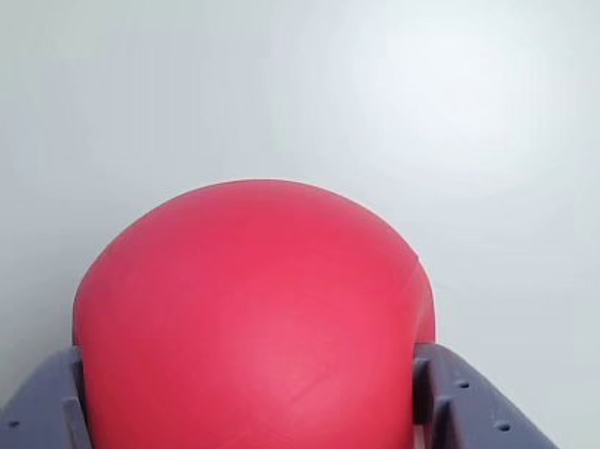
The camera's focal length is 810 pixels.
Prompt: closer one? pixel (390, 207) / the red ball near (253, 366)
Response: the red ball near (253, 366)

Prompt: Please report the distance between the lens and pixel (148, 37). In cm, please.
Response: about 26.2 cm

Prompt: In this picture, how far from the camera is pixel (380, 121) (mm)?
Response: about 252 mm

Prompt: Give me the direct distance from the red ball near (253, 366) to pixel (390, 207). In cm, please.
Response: about 14.6 cm

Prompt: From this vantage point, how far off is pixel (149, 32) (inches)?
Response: about 10.3 in

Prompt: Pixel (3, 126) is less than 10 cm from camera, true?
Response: no

